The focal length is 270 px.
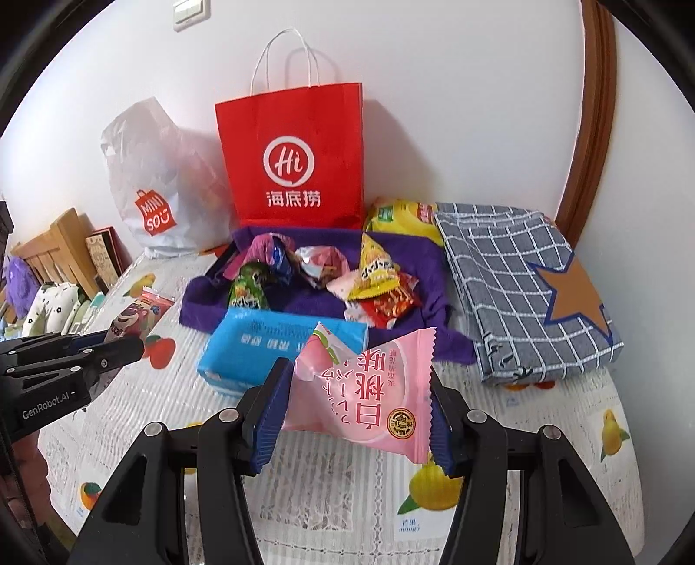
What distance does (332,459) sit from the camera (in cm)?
21.2

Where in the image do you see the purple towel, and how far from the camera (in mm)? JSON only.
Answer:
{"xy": [412, 252], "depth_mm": 418}

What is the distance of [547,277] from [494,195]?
0.221 metres

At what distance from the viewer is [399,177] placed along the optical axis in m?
0.482

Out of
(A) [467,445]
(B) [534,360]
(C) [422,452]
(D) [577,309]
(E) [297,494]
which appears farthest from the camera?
(D) [577,309]

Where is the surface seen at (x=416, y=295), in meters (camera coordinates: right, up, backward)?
(0.082, 0.000, -0.343)

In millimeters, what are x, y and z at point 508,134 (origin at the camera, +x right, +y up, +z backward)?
(301, 312, -384)

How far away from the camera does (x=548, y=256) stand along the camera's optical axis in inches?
14.63

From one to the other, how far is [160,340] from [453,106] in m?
0.610

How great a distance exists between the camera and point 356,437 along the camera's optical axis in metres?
0.096

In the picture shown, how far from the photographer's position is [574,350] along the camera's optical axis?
0.851 feet

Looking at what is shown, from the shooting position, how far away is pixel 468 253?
0.351 m

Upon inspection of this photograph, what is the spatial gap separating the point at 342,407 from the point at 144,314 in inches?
6.25

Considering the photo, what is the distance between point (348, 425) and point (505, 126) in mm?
550

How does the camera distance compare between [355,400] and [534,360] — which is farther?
[534,360]

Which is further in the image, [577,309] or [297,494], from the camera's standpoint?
[577,309]

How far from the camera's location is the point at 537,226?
389 millimetres

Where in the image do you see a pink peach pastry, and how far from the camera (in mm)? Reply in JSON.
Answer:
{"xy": [369, 391], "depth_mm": 98}

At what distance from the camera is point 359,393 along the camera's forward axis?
0.098 meters
